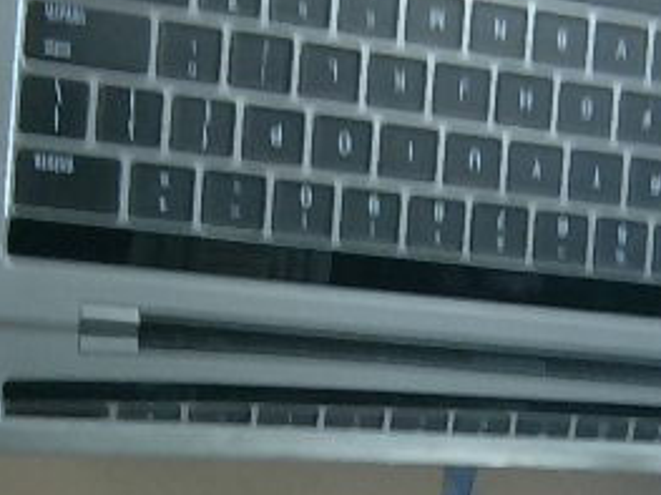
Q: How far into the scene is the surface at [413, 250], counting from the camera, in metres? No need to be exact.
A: Around 0.33 m.
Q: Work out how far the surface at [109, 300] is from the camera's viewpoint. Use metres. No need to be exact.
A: Approximately 0.31 m.
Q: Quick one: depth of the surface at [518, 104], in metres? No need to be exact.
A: It's roughly 0.34 m from the lens.
